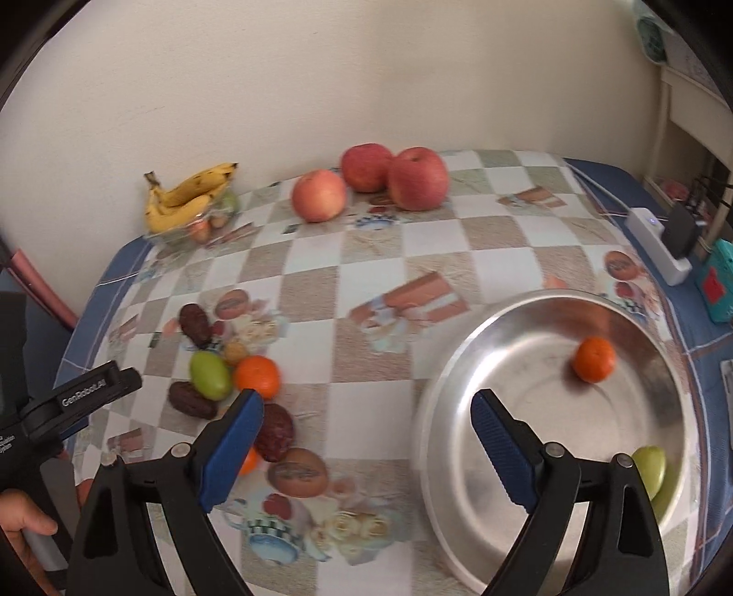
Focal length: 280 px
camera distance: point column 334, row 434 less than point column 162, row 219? yes
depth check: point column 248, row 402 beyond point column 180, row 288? no
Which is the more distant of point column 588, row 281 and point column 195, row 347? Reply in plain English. Looks like point column 195, row 347.
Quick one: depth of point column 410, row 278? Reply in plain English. Roughly 0.26 m from the viewpoint.
